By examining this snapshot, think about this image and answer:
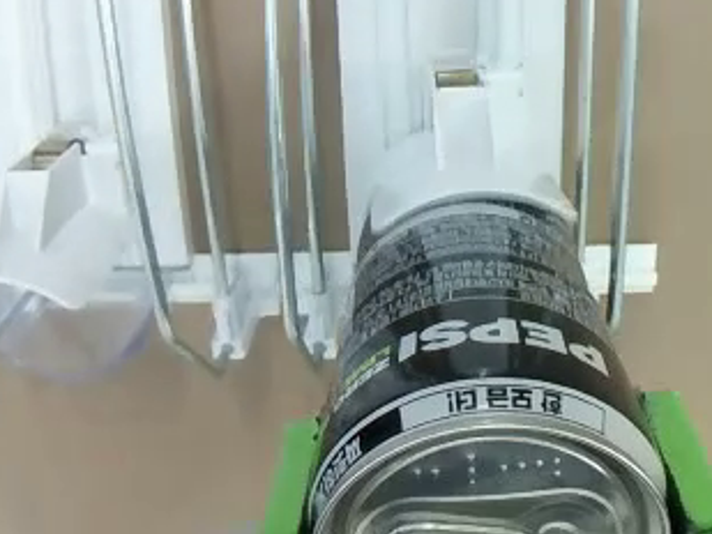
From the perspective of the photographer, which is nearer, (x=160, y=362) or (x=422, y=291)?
(x=422, y=291)

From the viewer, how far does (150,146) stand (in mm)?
250

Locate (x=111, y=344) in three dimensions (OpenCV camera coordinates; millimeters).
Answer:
(-87, 28, 287)

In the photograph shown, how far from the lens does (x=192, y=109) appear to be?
245 millimetres

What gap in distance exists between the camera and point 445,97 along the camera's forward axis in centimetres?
19.6

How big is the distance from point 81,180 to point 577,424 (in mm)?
181

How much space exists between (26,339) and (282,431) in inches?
3.90

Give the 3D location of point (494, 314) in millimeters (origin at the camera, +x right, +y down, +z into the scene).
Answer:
(22, 8, 132)

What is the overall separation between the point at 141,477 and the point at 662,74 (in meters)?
0.239

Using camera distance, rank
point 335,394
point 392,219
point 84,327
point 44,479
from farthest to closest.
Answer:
1. point 44,479
2. point 84,327
3. point 392,219
4. point 335,394

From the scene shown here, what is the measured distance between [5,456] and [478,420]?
0.267 meters

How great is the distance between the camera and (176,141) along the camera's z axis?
25.0 centimetres

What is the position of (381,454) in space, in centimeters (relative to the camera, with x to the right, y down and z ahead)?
(0.3, 2.5, 11.0)

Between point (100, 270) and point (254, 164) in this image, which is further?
point (254, 164)

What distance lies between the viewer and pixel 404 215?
183 mm

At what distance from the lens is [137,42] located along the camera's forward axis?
237mm

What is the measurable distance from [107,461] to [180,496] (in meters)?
0.032

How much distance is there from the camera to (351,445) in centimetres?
11.6

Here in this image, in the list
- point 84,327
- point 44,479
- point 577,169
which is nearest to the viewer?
point 577,169

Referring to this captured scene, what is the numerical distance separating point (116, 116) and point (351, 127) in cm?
7.3

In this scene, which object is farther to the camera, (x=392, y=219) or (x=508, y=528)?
(x=392, y=219)

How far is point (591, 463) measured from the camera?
0.108m

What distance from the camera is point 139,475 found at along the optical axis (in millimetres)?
312
